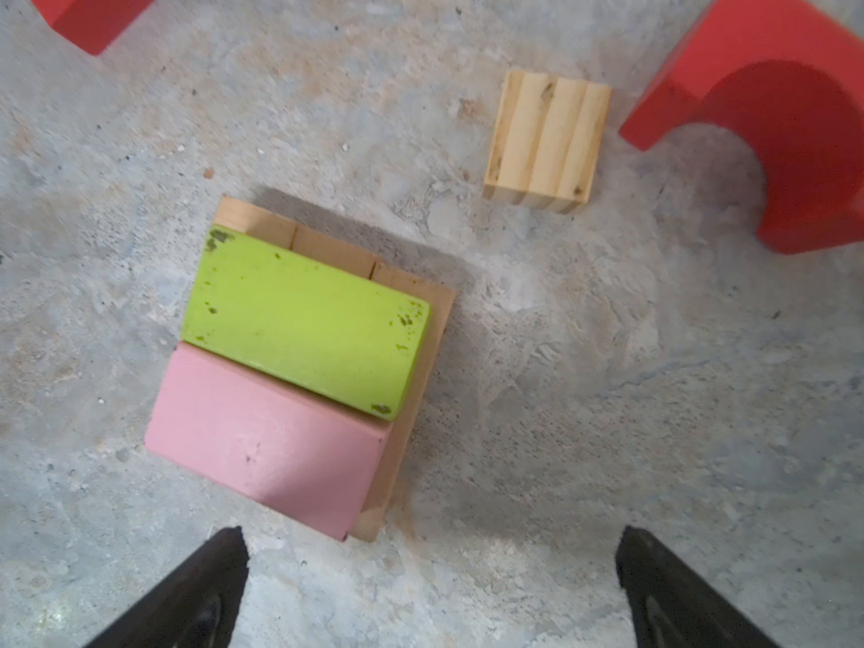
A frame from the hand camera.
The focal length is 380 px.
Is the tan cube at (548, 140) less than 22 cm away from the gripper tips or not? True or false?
True.
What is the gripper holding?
Nothing
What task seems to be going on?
Stacking toy blocks
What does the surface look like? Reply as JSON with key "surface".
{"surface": "mottled gray, stone-like"}
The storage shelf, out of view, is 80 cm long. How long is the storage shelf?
The storage shelf is 80 cm long.
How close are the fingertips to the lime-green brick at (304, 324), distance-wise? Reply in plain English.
6.1 cm in a straight line.
